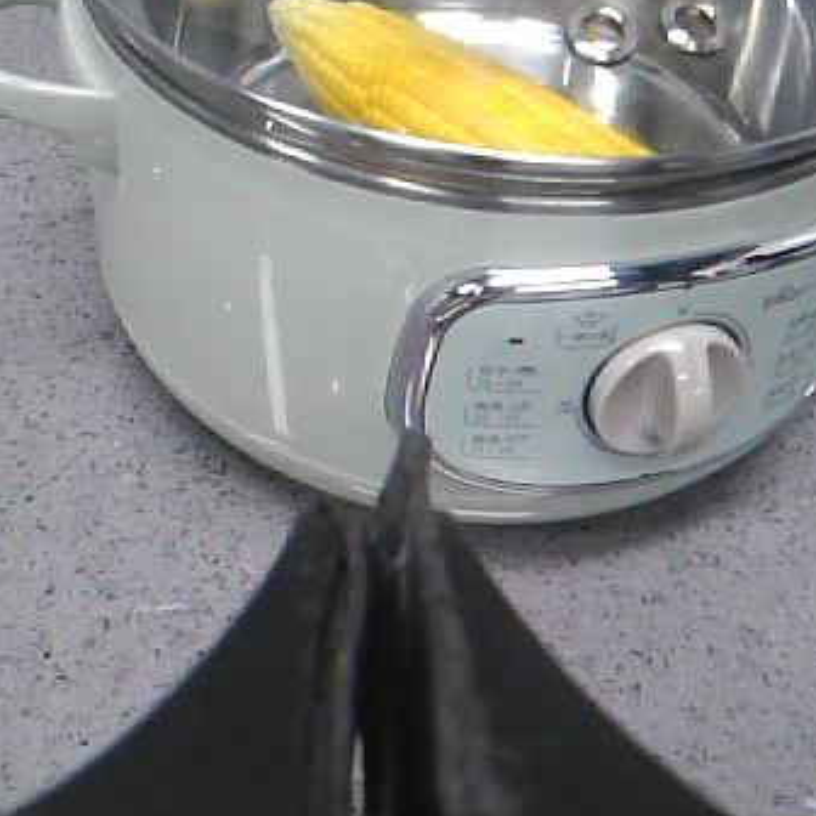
[INFO] the knob near 669,387 breadth: 3.9 centimeters
[INFO] proximity winner the corn near 372,66 vs the pot: the pot
[INFO] the knob near 669,387 range from camera: 27.4 centimeters
